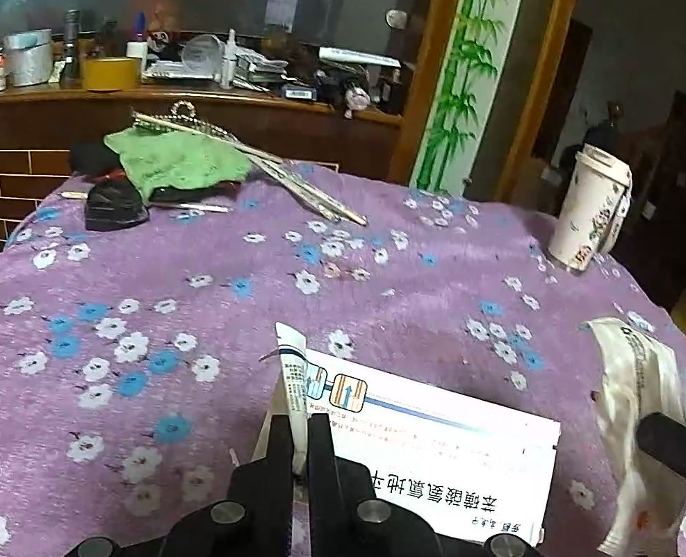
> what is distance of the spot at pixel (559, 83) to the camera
153.5 in.
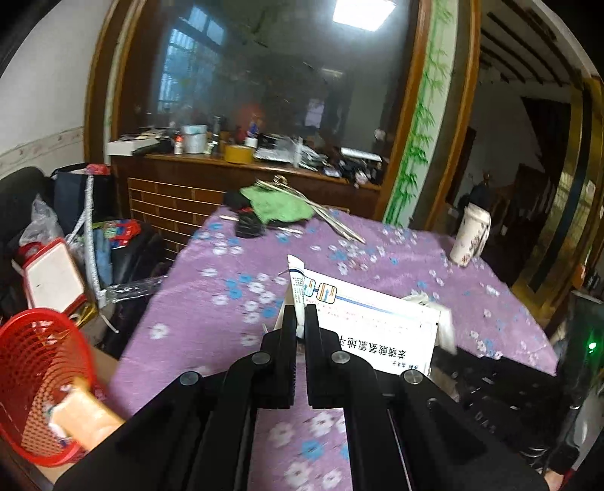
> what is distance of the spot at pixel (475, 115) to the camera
119.9 in.
